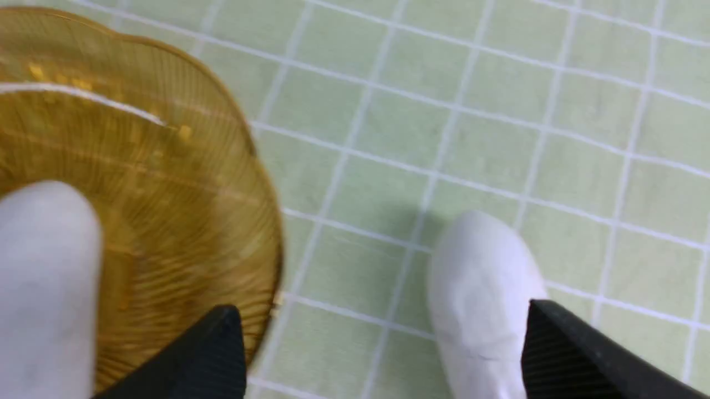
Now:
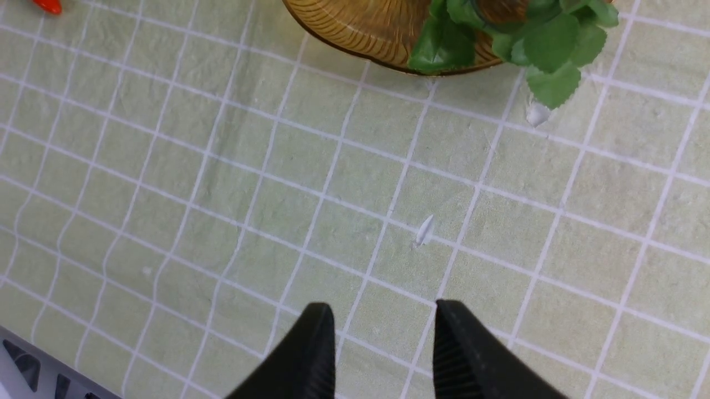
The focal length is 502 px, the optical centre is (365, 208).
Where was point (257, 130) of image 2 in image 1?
out of view
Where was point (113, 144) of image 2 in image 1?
out of view
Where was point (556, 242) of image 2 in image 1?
out of view
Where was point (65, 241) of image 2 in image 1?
out of view
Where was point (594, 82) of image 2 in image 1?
out of view
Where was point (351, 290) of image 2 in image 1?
out of view
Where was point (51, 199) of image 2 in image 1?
out of view
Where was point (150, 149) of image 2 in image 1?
out of view
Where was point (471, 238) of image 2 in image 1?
out of view
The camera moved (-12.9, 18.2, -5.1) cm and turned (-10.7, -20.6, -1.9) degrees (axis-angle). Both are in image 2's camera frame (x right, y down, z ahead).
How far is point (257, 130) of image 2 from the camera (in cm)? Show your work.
In image 1: out of view, so can't triangulate
Depth by eye ≈ 36.0 cm
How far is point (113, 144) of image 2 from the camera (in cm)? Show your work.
In image 1: out of view, so can't triangulate
Depth by eye ≈ 39.8 cm
